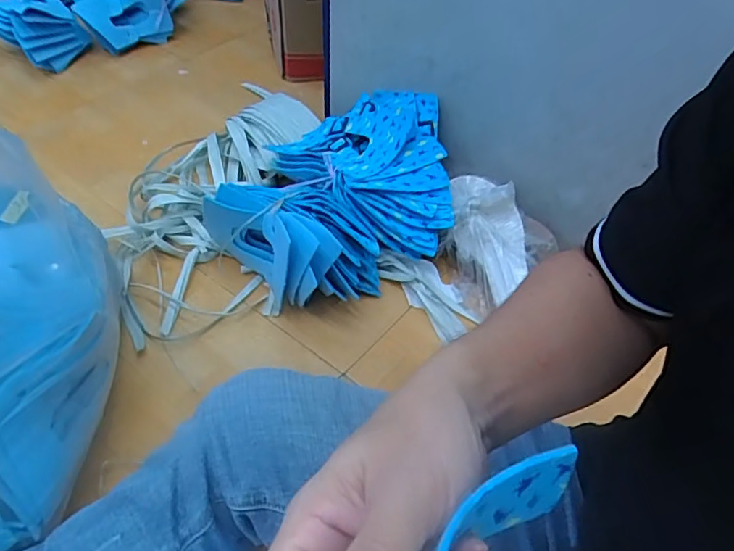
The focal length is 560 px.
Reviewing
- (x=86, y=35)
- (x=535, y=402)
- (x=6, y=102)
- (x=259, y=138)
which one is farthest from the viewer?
(x=86, y=35)

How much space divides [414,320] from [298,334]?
0.508 ft

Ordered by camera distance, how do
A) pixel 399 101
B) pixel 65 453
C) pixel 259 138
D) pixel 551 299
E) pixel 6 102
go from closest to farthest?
1. pixel 551 299
2. pixel 65 453
3. pixel 399 101
4. pixel 259 138
5. pixel 6 102

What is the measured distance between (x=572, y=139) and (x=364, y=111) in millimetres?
289

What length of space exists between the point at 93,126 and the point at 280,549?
1.075 metres

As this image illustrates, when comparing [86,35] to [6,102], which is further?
[86,35]

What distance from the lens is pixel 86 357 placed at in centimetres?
49.4

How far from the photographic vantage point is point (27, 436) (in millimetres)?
463

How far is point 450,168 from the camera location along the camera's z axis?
0.835 meters

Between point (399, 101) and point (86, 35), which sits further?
point (86, 35)

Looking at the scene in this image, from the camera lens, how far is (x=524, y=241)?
2.420 ft

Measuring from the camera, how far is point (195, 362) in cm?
67.4

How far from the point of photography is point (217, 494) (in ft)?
1.428

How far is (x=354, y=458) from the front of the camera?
0.213 meters

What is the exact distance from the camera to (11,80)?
1145mm

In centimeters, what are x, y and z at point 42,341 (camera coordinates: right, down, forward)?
(-28.5, 5.8, 47.7)

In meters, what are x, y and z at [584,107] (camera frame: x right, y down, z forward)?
(0.255, -0.198, 0.673)

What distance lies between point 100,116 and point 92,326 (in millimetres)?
757

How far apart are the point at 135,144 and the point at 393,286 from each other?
0.599 meters

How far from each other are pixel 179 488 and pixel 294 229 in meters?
0.323

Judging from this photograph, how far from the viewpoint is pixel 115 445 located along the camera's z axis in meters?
0.604

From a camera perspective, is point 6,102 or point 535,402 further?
point 6,102

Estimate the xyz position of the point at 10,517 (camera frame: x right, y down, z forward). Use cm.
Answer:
(-29.9, 20.3, 45.3)
